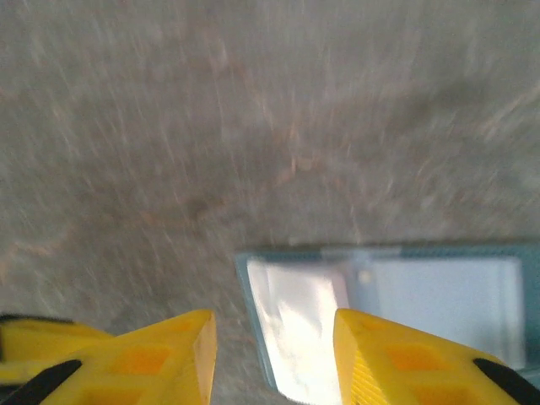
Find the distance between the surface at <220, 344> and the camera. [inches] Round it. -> 10in
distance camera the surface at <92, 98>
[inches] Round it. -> 9in
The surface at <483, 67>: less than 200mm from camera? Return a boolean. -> True
